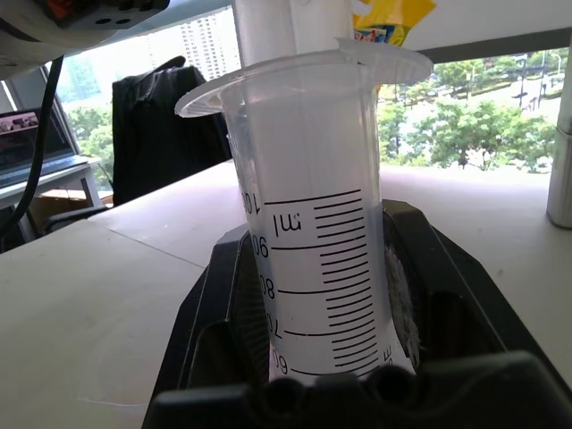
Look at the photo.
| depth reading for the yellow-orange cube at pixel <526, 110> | no yellow-orange cube in this image |
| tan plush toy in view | 0 |
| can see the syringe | 1 |
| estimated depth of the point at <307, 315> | 3 inches |
